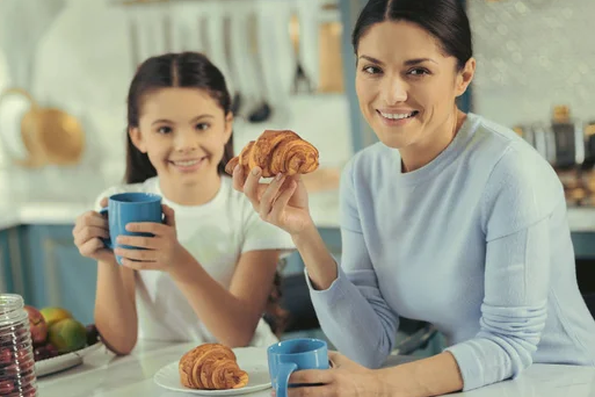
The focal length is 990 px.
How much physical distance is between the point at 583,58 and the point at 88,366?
81.3 inches

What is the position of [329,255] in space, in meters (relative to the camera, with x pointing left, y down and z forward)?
(-0.05, 0.09, 1.49)

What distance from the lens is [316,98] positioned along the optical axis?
3.53m

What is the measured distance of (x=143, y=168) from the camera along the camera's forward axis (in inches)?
73.1

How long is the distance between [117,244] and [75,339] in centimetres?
21

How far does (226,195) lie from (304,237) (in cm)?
39

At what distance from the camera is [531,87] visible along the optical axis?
320cm

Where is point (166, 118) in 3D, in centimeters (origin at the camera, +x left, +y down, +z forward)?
(23, -14, 172)

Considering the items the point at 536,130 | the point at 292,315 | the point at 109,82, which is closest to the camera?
the point at 292,315

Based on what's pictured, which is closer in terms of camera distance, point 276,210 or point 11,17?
point 276,210

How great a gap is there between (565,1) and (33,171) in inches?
83.8

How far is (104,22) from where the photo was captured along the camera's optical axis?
381cm

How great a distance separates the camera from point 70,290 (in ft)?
11.0

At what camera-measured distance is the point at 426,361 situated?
4.43 ft

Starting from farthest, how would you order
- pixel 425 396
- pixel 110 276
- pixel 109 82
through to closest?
pixel 109 82, pixel 110 276, pixel 425 396

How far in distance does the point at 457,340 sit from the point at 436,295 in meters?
0.08

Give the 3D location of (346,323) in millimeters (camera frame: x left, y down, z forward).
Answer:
(-75, 191, 1528)

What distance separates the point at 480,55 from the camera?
325 cm

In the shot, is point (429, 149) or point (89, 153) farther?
point (89, 153)

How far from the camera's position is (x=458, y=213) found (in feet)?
4.91

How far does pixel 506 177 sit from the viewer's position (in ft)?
4.71

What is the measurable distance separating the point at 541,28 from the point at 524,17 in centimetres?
6
